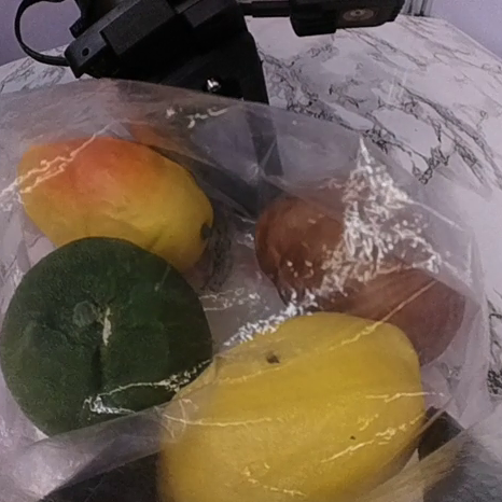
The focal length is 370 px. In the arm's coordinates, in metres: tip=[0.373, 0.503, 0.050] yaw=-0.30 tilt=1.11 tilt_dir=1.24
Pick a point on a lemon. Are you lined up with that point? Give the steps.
Lemon: pixel (301, 417)
Going straight down, the gripper lands at: (285, 440)
Offset right in the picture ≈ 0.002 m
Offset up in the picture ≈ 0.003 m
Picture right, in the arm's axes = (cos(yaw), sin(yaw)) = (cos(-0.30), sin(-0.30)) = (0.955, -0.296)
Picture up, in the arm's axes = (-sin(yaw), cos(yaw)) = (0.296, 0.955)
Move = offset right × picture right + offset up × picture up = 0.002 × (0.955, -0.296) + 0.003 × (0.296, 0.955) = (0.003, 0.002) m
New position = tip + move = (0.373, 0.503) + (0.003, 0.002) = (0.376, 0.505) m
Length of the move = √(0.003² + 0.002²) = 0.004 m
Lined up (within 0.02 m)? 0.004 < 0.02, so yes
